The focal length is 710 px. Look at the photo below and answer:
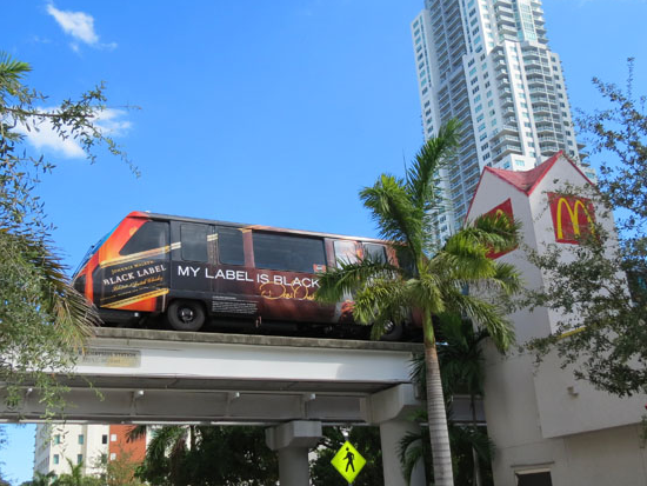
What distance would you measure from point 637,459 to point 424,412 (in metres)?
5.97

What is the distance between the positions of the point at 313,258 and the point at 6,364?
11.1 metres

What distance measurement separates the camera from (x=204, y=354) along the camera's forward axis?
1682cm

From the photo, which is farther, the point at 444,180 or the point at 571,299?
the point at 444,180

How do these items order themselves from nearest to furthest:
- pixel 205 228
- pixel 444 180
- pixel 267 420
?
pixel 444 180 < pixel 205 228 < pixel 267 420

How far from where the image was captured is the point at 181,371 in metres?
16.4

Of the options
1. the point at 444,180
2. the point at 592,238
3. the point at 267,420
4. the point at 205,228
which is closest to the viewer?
the point at 592,238

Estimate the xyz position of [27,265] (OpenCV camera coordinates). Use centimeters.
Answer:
(-336, 25, 794)

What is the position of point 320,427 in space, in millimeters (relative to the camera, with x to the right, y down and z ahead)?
(-97, 5745, 21921)

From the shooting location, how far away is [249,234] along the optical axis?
18.6 m

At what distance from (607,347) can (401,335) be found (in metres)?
9.86

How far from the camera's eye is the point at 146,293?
16.6 m

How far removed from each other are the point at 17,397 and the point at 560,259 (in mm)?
13042

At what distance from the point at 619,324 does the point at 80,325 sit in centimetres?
826

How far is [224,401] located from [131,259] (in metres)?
6.16

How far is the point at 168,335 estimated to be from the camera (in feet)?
53.0

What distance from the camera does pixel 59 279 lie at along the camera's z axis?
1072cm

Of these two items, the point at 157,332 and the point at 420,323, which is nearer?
the point at 157,332

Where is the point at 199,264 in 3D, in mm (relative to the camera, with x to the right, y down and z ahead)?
(-3066, 525, 17411)

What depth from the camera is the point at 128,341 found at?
15841mm

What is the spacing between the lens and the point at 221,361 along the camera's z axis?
1700cm

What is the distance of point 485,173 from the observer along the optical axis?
1970 cm

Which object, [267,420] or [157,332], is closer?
[157,332]
